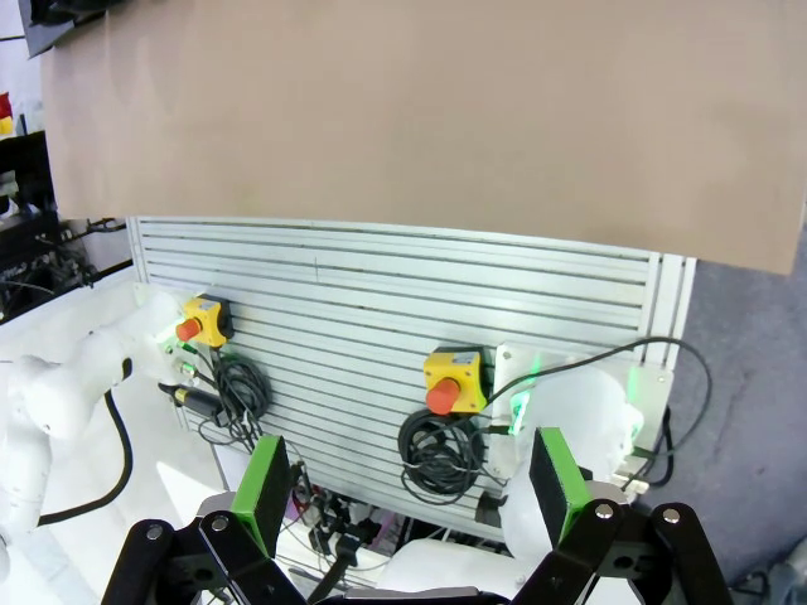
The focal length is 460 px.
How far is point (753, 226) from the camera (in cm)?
31.0
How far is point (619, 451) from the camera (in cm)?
48.1
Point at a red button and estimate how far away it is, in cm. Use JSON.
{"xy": [441, 397], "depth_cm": 57.0}
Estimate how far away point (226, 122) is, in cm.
49.5
